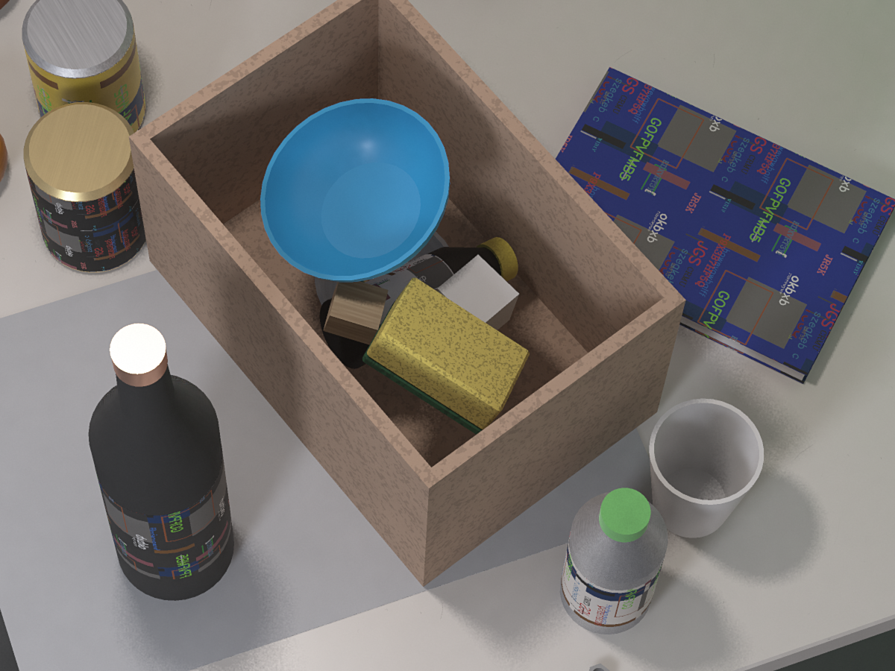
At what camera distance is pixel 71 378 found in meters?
1.707

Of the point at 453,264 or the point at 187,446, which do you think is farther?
the point at 453,264

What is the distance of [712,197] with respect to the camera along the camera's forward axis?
1.763 metres

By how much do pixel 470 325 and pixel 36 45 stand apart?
1.170 ft

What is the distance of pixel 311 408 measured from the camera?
1616 mm

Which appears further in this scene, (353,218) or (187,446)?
(353,218)

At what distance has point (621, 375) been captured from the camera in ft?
5.203

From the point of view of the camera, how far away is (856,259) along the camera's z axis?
1.745 metres

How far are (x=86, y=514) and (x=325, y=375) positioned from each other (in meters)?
0.225

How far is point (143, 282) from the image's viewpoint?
1739 mm

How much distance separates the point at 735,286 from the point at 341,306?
298 millimetres

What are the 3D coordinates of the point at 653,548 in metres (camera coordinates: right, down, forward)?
(0.125, 0.129, 1.551)

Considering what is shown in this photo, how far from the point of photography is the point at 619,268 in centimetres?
158.7

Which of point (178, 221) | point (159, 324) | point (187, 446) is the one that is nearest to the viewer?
point (187, 446)

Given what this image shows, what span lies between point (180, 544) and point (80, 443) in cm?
16.4

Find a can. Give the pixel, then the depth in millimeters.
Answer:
(84, 56), 1687 millimeters

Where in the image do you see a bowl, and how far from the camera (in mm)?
(356,190), 1633 mm

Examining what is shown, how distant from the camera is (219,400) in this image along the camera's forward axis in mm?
1703

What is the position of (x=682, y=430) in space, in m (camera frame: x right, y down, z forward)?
(0.151, 0.061, 1.642)
